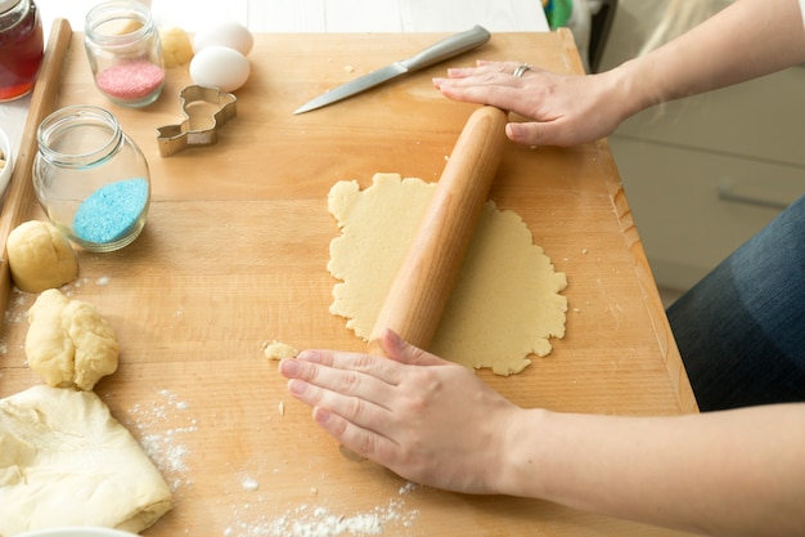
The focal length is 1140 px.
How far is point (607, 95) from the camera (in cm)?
104.8
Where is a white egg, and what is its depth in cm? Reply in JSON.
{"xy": [220, 68], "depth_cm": 105.3}
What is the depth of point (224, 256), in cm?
96.2
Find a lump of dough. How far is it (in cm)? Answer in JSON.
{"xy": [70, 341], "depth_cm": 86.5}
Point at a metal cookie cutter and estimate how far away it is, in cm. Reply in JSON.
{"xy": [197, 119], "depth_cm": 106.1}
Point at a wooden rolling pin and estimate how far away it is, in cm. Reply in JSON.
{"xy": [444, 235], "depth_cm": 94.3}
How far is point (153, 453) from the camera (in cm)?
85.1
